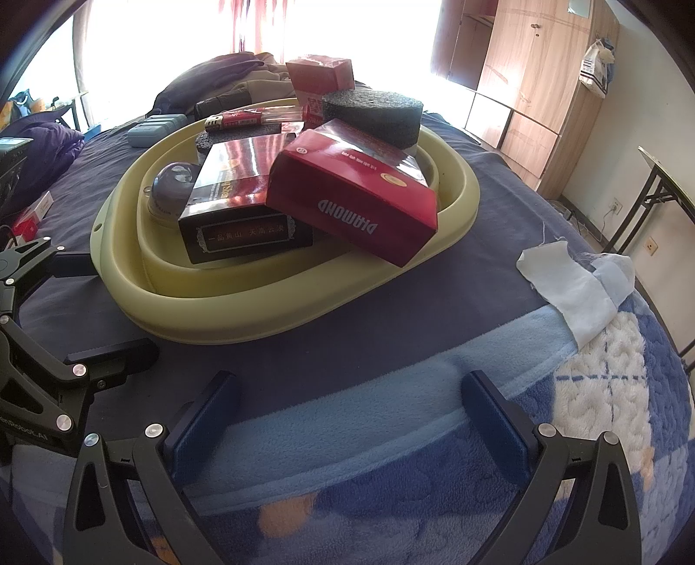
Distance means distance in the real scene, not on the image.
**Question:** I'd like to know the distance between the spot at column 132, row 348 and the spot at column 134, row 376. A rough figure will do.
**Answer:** 1 inch

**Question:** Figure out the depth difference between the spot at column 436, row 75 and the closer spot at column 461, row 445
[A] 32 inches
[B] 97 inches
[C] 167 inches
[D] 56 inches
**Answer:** [D]

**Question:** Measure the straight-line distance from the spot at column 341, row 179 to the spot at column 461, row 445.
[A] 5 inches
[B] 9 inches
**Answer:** [A]

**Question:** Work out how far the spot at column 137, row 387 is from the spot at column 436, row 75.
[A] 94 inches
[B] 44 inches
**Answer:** [A]

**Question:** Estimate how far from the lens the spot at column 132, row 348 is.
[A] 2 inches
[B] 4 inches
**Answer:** [B]

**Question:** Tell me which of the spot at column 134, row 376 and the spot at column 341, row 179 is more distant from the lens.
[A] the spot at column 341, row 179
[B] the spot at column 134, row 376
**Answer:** [B]

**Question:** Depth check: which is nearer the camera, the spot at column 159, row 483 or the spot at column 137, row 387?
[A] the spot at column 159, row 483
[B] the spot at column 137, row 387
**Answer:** [A]

